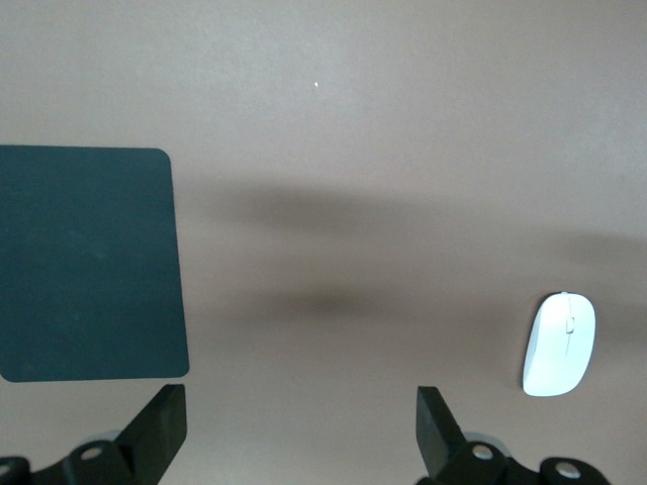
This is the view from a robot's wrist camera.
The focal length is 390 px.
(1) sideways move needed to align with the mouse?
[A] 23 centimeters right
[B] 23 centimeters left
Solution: [A] 23 centimeters right
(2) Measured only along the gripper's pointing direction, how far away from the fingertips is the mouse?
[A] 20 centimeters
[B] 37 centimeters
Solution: [A] 20 centimeters
